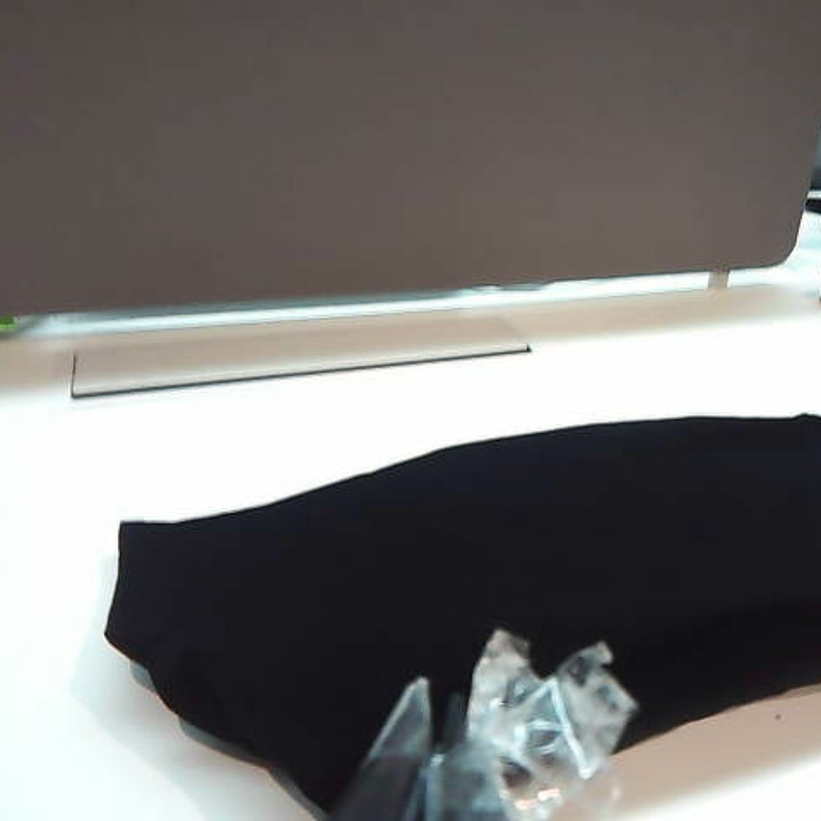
- Give me the fingertip distance to the black fabric at [748, 560]. In m, please. Answer in JSON.
- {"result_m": 0.342}
